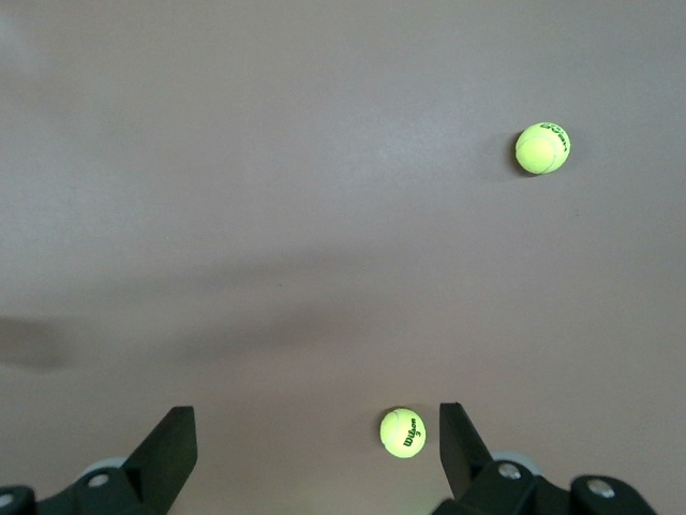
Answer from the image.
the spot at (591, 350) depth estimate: 0.633 m
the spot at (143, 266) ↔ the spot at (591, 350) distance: 0.695 m
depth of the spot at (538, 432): 0.656 m
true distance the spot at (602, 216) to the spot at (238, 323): 0.563 m
